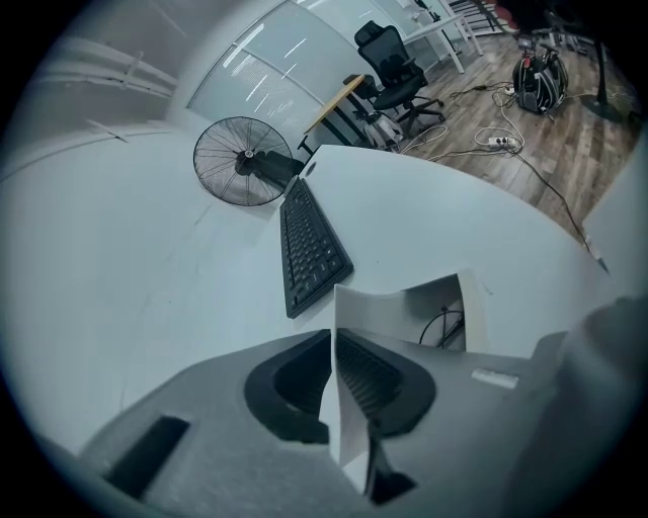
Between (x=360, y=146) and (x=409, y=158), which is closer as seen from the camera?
(x=409, y=158)

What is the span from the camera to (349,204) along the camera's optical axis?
10.25 inches

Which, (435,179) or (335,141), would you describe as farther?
(335,141)

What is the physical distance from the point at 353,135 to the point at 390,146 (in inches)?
36.24

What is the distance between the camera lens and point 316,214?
0.300 m

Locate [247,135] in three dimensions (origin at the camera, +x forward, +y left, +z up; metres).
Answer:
(0.937, 0.629, 0.973)

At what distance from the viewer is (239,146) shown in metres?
0.932

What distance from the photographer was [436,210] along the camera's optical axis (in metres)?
0.139

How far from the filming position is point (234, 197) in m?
0.900

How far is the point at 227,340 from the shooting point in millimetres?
363

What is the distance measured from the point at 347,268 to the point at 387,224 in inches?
3.01

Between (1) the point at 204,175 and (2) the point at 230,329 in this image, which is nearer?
(2) the point at 230,329

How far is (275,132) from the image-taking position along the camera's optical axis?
101.1 centimetres

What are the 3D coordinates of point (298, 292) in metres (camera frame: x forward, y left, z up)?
(0.235, 0.045, -0.056)

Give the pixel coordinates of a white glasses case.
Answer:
(473, 304)

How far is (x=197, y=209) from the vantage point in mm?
630

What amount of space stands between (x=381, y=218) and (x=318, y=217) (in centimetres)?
13.3

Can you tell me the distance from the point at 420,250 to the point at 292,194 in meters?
0.453
